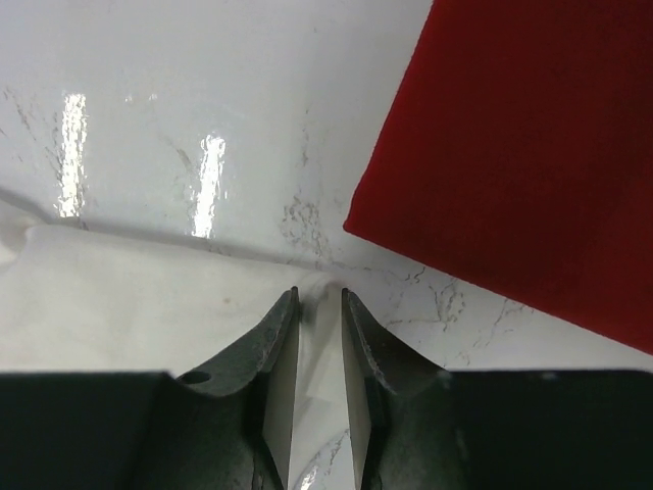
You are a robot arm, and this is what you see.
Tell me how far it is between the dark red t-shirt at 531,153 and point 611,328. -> 6.7 centimeters
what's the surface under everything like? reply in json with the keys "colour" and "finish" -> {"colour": "white", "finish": "glossy with dark scuff-like marks"}
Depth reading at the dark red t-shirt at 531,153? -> 11.4 centimeters
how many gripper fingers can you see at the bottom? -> there are two gripper fingers.
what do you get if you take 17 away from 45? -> it's 28
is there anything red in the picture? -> yes, there's a dark red piece that looks like fabric on the right.
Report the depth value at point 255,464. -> 7.3 centimeters
